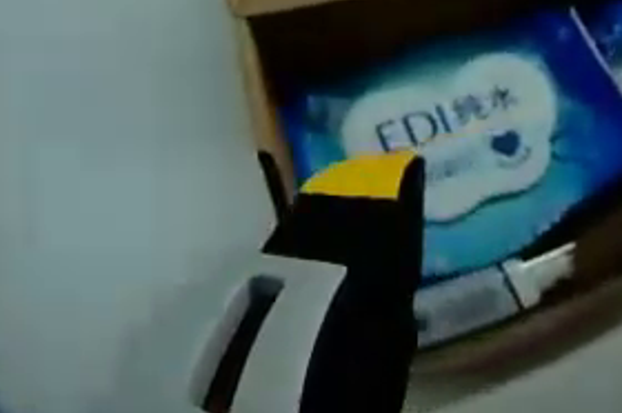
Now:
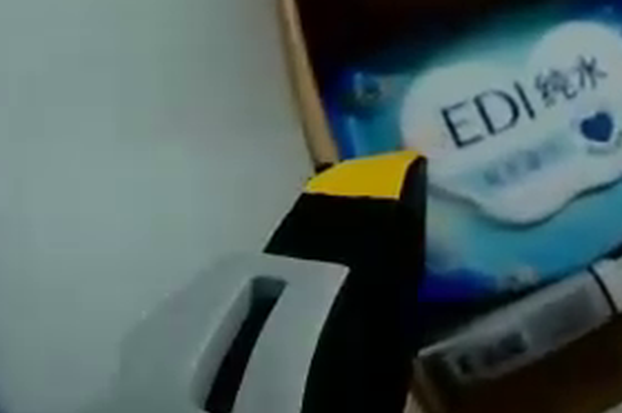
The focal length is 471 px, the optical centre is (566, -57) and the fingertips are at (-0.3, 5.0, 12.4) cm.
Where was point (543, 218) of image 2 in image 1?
[455, 218]
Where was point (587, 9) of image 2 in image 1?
[509, 43]
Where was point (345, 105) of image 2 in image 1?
[303, 123]
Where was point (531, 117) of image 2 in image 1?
[448, 133]
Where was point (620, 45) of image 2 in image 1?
[536, 73]
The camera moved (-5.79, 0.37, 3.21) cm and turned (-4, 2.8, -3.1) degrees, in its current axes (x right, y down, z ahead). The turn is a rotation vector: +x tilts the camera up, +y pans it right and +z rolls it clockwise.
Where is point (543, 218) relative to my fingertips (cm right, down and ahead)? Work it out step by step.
In image 1: (455, 218)
Lens distortion: too large to triangulate
Depth by eye ≈ 15.9 cm
Right of the camera ≈ -0.9 cm
Down from the camera ≈ 10.6 cm
Offset = (right, down, depth) − fingertips = (-0.9, 10.6, 15.9) − (-0.3, 5.0, 12.4) = (-0.6, 5.6, 3.5) cm
Between the fingers? no
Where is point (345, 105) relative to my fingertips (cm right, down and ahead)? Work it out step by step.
In image 1: (303, 123)
Lens distortion: too large to triangulate
Depth by eye ≈ 16.2 cm
Right of the camera ≈ -8.6 cm
Down from the camera ≈ 6.3 cm
Offset = (right, down, depth) − fingertips = (-8.6, 6.3, 16.2) − (-0.3, 5.0, 12.4) = (-8.3, 1.3, 3.8) cm
Between the fingers? no
